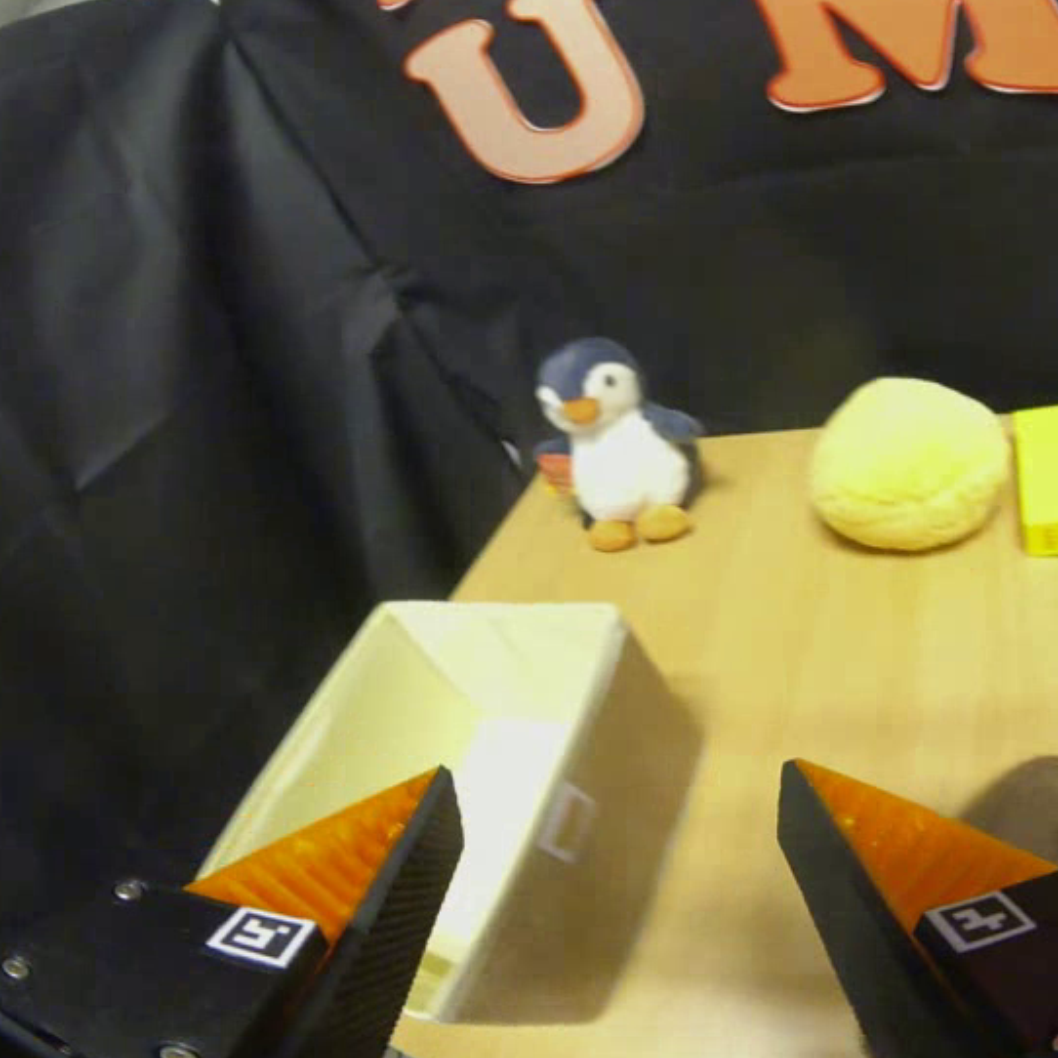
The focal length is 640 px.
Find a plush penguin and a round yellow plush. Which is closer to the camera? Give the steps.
Plush penguin: at (617, 446), depth ≈ 65.0 cm
Round yellow plush: at (908, 465), depth ≈ 47.7 cm
Depths: 47.7 < 65.0
Closer to the camera: round yellow plush
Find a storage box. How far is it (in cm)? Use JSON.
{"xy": [498, 764], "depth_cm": 47.0}
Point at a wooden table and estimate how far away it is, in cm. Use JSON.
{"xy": [908, 647], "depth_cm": 43.9}
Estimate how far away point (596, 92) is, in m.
0.608
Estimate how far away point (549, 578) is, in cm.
68.2
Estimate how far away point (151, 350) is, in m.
0.692
